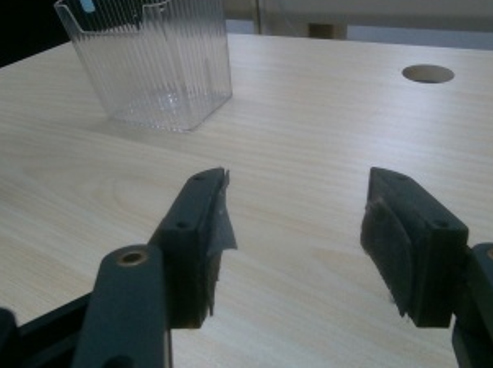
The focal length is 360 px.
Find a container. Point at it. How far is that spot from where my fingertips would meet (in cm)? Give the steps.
Where the fingertips would meet: pixel (292, 192), depth ≈ 11.2 cm
Container: pixel (156, 53), depth ≈ 26.5 cm
Ahead = object depth - fingertip depth = 26.5 - 11.2 = 15.3 cm
Right of the fingertips ≈ -9.0 cm
Down from the fingertips ≈ -9.5 cm
Total distance = √(ahead² + right² + down²) = √(15.3² + (-9.0)² + (-9.5)²) = 20.1 cm
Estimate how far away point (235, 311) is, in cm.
17.1
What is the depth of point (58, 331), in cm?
6.2
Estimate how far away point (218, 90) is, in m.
0.329
